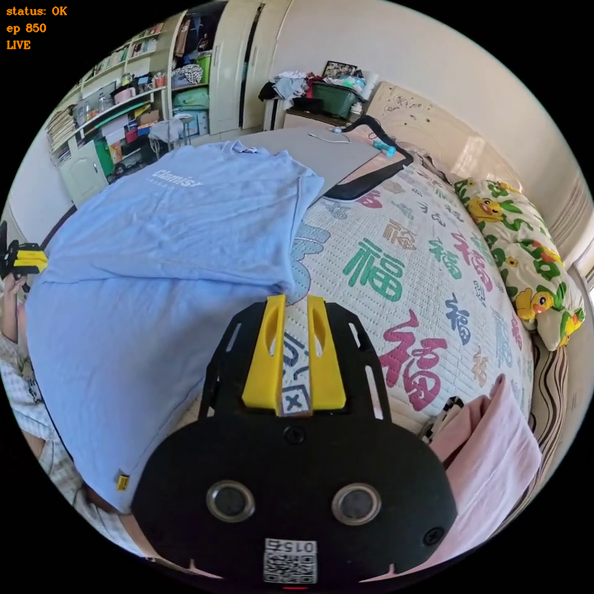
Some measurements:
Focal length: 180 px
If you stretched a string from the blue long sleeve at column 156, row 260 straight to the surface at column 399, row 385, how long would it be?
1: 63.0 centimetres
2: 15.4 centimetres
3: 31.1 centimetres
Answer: 3: 31.1 centimetres
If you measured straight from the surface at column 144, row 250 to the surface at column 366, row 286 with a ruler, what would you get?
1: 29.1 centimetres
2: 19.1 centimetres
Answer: 1: 29.1 centimetres
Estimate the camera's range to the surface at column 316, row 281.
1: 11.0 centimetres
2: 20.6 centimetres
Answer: 2: 20.6 centimetres
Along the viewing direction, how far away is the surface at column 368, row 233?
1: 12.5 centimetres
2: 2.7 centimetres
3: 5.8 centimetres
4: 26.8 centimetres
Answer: 4: 26.8 centimetres
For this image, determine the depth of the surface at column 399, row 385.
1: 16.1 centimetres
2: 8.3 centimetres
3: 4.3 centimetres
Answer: 1: 16.1 centimetres
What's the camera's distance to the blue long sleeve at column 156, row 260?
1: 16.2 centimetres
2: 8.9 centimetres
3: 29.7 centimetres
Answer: 1: 16.2 centimetres
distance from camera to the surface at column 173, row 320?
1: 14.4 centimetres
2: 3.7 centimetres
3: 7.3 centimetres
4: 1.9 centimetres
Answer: 1: 14.4 centimetres
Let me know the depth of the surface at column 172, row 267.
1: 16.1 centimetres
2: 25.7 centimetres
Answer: 1: 16.1 centimetres
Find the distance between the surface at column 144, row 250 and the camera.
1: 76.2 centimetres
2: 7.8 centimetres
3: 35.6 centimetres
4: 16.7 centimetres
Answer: 4: 16.7 centimetres
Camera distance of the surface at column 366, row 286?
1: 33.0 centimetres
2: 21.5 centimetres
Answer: 2: 21.5 centimetres
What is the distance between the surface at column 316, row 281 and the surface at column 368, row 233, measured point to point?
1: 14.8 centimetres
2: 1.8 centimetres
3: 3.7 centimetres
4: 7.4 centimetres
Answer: 1: 14.8 centimetres
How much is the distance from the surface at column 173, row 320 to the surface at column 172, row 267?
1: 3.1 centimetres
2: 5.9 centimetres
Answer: 2: 5.9 centimetres
